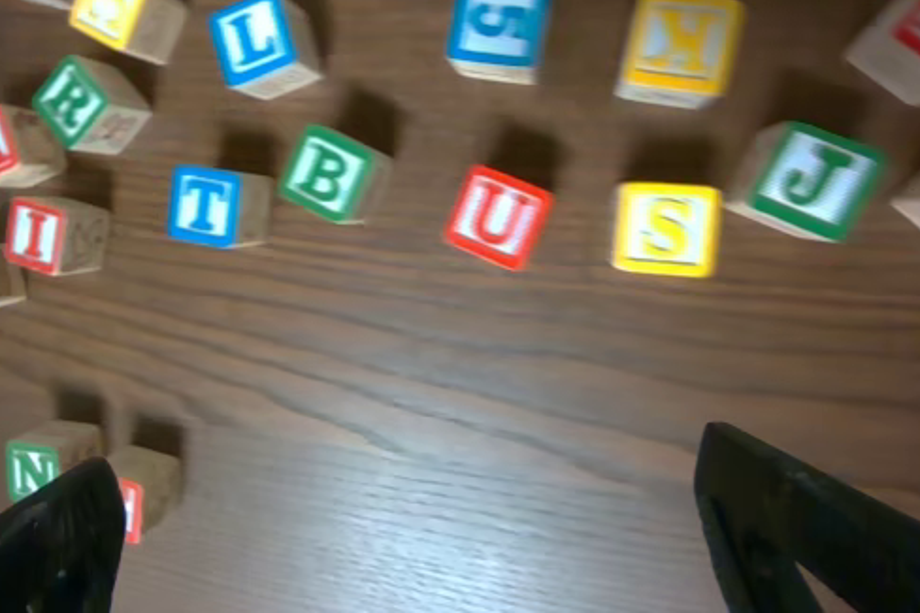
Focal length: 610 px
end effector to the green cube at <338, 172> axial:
15.4 cm
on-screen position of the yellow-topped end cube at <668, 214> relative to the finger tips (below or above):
above
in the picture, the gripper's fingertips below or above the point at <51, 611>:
above
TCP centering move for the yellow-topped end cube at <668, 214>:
right: 9.2 cm / up: 0.4 cm
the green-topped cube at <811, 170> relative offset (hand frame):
right: 13.2 cm / up: 2.1 cm / forward: 11.5 cm
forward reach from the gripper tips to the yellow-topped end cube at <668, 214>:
12.1 cm
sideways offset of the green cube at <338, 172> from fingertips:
left: 2.0 cm
